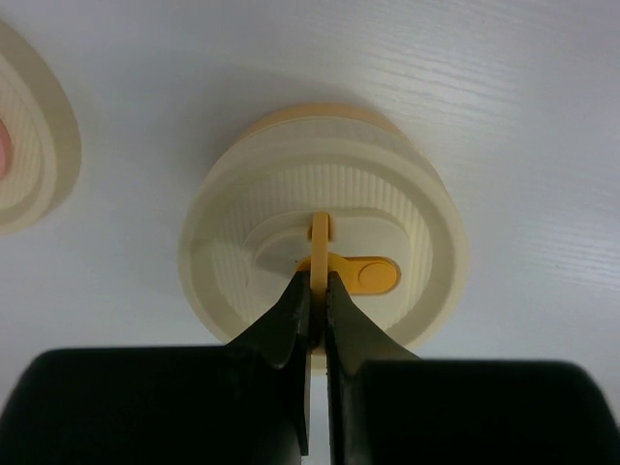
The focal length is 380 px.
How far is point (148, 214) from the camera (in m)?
0.208
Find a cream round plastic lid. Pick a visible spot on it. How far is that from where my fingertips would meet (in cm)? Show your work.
Where the fingertips would meet: pixel (317, 282), depth ≈ 14.9 cm
Cream round plastic lid: pixel (336, 159), depth ≈ 12.7 cm
Ahead = object depth − fingertip depth = 12.7 − 14.9 = -2.2 cm
Right of the fingertips ≈ 0.6 cm
Down from the fingertips ≈ -4.4 cm
Total distance = √(ahead² + right² + down²) = √((-2.2)² + 0.6² + (-4.4)²) = 5.0 cm
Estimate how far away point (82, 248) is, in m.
0.220
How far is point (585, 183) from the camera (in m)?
0.197
